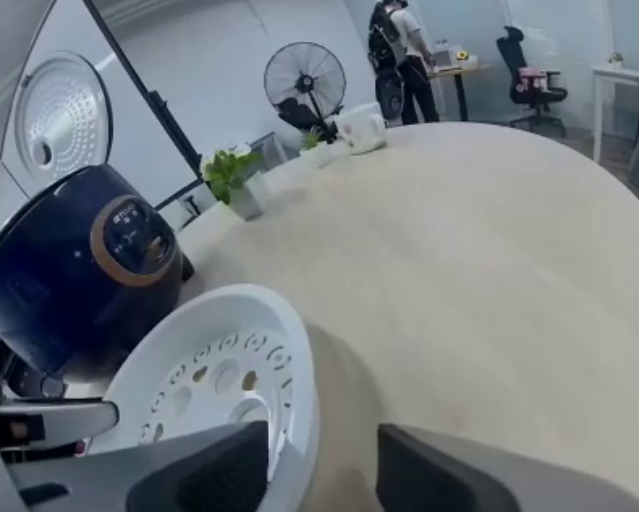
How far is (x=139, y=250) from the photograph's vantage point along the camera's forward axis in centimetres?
24.9

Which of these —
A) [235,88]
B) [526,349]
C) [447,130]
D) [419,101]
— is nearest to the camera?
[526,349]

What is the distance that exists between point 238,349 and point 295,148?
3618 mm

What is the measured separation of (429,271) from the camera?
183 millimetres

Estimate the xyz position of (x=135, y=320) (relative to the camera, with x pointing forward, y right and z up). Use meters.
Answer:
(0.241, -0.219, -0.066)

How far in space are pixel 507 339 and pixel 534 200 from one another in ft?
0.557

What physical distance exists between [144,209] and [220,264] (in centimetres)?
13.6

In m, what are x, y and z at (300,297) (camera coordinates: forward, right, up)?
(0.224, -0.018, -0.038)

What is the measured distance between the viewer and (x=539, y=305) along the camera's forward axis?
0.120 m

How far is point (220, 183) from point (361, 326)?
1.153ft

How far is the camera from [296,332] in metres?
0.120

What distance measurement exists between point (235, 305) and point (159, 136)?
10.234ft

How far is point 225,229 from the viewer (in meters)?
0.505

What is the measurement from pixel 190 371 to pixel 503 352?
0.805 ft

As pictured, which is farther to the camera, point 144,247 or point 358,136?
point 358,136

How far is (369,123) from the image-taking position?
0.471m

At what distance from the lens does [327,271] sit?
23.7cm

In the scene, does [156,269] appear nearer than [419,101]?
Yes

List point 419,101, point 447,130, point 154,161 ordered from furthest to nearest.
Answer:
point 154,161, point 419,101, point 447,130

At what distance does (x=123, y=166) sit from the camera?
7.318ft

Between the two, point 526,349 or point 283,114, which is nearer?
point 526,349

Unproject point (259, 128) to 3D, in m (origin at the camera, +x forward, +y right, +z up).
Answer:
(3.090, -0.772, 1.679)

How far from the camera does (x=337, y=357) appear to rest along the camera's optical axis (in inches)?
6.12
